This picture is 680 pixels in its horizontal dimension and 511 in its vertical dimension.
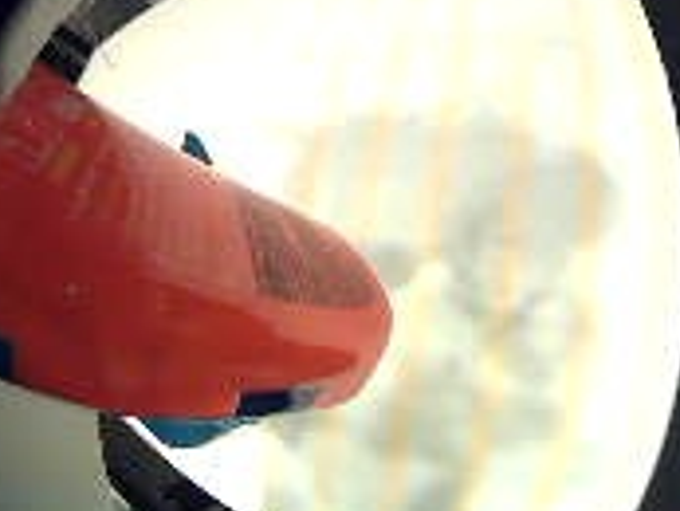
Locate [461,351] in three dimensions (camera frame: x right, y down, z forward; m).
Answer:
(0.093, 0.080, 0.222)

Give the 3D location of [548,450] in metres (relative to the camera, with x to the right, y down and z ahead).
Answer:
(0.152, 0.168, 0.182)

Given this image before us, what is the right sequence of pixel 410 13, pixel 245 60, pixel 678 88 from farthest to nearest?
pixel 678 88 > pixel 245 60 > pixel 410 13

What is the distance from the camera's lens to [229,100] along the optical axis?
38.2 cm

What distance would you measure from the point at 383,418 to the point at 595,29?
454mm

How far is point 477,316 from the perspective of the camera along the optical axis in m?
0.220

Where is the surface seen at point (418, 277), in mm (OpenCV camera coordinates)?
(64, 19, 244)

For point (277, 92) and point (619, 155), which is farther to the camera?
point (277, 92)

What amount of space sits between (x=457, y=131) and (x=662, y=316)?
246mm

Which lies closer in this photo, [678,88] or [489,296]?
[489,296]

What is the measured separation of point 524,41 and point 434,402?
364 mm

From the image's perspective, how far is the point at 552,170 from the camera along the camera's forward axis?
201 millimetres

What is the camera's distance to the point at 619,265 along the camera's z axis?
17.1 cm

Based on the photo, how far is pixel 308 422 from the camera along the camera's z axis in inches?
10.86

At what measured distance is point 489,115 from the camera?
0.751 ft

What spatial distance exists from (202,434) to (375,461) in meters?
0.184

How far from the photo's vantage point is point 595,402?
0.170 m

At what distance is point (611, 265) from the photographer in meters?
0.174

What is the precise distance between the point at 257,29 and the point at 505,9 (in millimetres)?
373

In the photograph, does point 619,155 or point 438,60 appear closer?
point 619,155

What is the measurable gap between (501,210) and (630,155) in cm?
13.6

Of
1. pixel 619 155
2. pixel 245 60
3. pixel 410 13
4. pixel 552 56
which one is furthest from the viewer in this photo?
pixel 245 60

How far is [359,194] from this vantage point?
0.903ft
